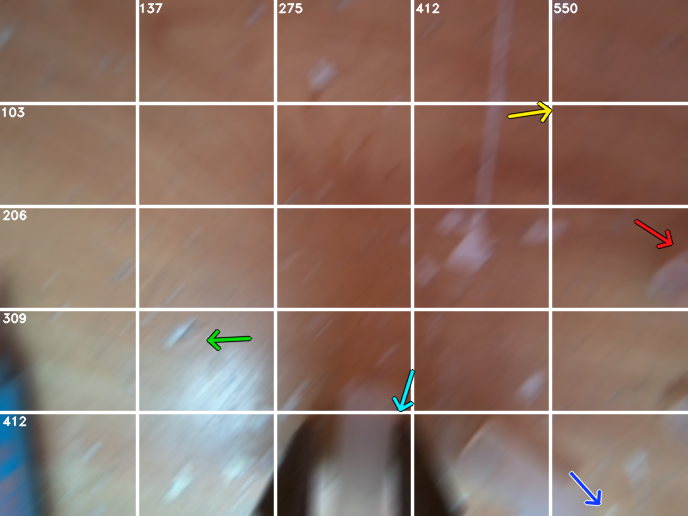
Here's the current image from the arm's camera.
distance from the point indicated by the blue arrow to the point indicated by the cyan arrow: 2.8 in.
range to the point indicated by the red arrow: 3.5 in.
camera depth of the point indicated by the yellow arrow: 3.3 in.
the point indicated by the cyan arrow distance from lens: 3.9 in.
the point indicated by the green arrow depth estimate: 3.7 in.
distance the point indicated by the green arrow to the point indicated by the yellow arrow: 4.3 in.
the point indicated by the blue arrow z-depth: 4.1 in.
